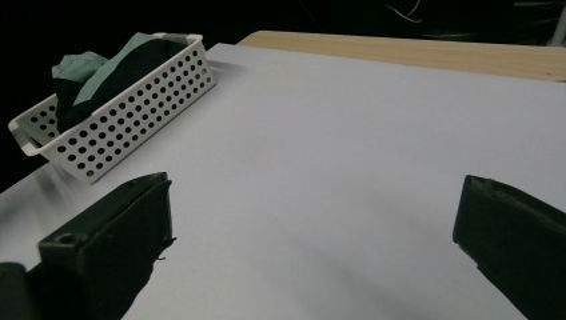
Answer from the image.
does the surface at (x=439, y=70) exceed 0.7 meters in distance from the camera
no
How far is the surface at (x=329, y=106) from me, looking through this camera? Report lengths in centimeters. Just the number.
34.3
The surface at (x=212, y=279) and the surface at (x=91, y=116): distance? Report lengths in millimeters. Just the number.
254
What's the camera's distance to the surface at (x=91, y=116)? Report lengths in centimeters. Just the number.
34.5
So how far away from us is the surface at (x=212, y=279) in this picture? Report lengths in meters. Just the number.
0.232
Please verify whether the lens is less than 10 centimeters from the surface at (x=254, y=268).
no
